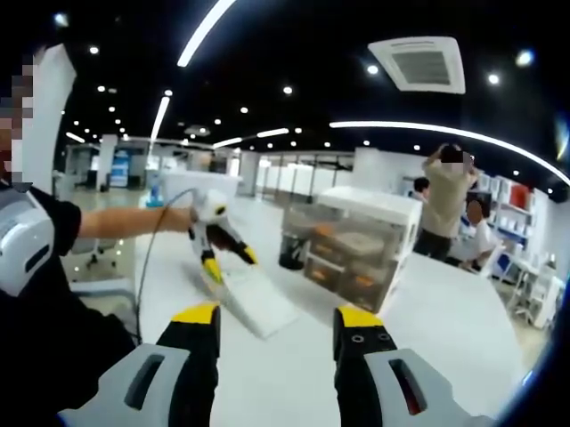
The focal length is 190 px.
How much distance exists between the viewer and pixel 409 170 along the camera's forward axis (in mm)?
3926

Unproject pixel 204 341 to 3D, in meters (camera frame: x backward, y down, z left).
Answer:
(-0.065, 0.053, 0.033)

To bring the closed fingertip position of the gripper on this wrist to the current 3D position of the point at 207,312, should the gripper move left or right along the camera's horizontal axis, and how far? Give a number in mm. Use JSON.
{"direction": "left", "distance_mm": 52}

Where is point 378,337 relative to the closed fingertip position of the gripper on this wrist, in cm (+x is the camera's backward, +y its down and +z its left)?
(6.0, 0.0, -3.5)

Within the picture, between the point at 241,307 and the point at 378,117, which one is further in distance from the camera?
the point at 378,117

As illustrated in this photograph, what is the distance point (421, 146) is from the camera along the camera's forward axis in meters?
3.457

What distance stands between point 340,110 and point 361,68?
1472 mm

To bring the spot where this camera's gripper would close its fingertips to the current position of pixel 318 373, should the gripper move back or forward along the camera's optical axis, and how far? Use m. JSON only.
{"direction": "forward", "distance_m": 0.066}

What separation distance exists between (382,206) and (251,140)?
212.02 inches

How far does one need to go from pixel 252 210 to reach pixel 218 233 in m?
1.005

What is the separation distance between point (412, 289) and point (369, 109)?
11.597 feet

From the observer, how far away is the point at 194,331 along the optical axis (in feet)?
0.228

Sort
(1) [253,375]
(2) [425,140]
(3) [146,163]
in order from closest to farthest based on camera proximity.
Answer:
(1) [253,375]
(2) [425,140]
(3) [146,163]

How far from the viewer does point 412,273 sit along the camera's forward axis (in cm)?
56.8

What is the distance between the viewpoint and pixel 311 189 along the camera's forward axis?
527.7 cm

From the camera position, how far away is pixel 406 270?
0.590 meters

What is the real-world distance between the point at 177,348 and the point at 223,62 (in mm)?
3277

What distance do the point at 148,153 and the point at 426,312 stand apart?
6873 mm

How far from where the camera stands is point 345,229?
0.276m

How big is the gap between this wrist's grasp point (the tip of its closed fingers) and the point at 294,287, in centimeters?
32.0

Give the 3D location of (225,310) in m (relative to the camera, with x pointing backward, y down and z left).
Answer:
(-0.307, 0.166, 0.100)

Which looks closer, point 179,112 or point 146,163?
point 179,112

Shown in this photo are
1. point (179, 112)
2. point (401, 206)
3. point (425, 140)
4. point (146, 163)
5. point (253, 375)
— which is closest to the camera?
point (253, 375)

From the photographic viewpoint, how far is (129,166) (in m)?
4.636

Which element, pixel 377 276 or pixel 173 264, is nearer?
pixel 377 276

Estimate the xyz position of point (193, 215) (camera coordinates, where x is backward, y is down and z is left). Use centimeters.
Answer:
(-35.2, -0.9, 17.4)

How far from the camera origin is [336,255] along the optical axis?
405 mm
